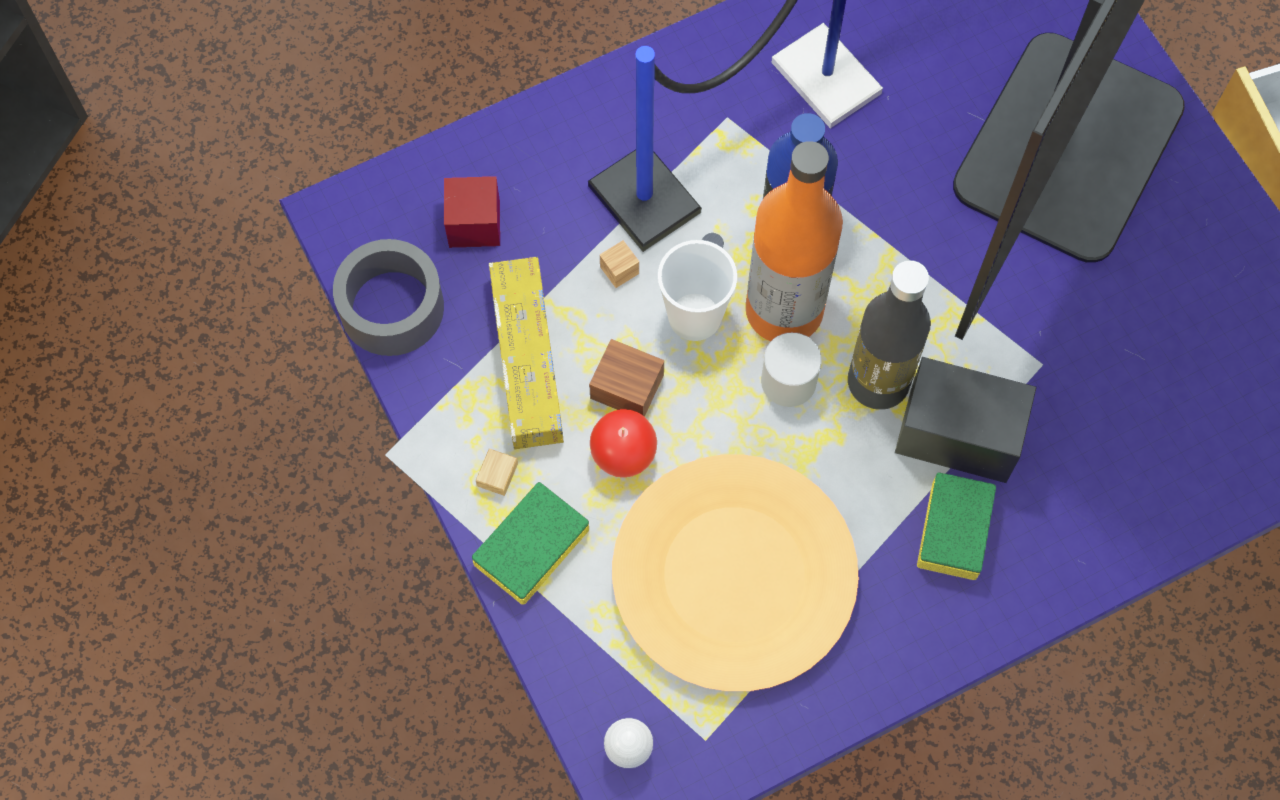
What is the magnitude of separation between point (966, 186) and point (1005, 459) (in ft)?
1.005

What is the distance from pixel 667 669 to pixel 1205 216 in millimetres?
701

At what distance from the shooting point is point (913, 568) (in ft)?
5.805

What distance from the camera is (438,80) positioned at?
9.384 feet

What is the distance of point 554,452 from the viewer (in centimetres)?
181.1

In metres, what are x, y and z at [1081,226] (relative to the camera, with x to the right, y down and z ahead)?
(0.430, -0.169, 1.886)

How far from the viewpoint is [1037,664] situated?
2.538m

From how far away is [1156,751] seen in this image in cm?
249.6

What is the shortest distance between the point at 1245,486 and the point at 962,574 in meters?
0.285

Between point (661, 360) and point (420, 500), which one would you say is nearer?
point (661, 360)

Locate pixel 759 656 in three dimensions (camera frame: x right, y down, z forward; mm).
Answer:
(107, 229, 1729)

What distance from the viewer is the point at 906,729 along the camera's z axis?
2.507 m

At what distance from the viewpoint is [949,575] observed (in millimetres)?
1767

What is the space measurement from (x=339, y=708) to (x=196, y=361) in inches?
21.23

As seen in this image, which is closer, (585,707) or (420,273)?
(585,707)

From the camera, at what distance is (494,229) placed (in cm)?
185.5

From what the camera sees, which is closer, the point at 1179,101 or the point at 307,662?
the point at 1179,101
